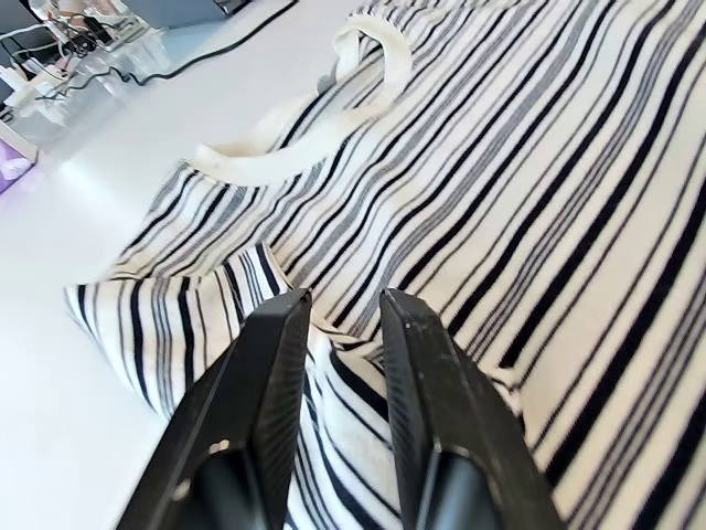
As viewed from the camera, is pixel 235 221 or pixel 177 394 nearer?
pixel 177 394

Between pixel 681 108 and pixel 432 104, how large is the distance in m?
0.108

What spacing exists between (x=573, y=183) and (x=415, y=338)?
105 mm

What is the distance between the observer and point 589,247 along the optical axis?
0.370 feet

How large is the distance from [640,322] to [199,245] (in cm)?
20.7

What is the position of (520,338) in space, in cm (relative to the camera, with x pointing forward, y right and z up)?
(10.6, 5.2, -1.7)

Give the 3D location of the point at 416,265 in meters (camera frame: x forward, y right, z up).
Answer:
(0.134, 0.025, 0.007)

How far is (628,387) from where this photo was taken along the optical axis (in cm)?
8.8

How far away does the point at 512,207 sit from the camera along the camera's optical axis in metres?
0.132

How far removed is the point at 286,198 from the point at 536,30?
0.171 meters

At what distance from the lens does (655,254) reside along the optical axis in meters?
0.104

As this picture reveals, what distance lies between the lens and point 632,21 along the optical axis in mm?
159

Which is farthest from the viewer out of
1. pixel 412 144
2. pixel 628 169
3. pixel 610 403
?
pixel 412 144

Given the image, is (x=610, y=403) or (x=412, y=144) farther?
(x=412, y=144)

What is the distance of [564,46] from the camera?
0.562 feet

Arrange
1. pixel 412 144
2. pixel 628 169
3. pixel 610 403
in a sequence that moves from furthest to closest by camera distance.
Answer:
pixel 412 144
pixel 628 169
pixel 610 403

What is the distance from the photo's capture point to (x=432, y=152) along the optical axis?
0.544 feet

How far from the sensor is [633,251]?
0.107m

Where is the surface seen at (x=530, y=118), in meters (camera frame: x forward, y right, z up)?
(0.154, 0.081, 0.076)

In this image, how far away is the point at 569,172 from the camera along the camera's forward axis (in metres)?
0.131

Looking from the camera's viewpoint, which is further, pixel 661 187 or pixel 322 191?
pixel 322 191

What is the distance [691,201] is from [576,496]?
0.100 m

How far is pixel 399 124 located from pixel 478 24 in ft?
0.330
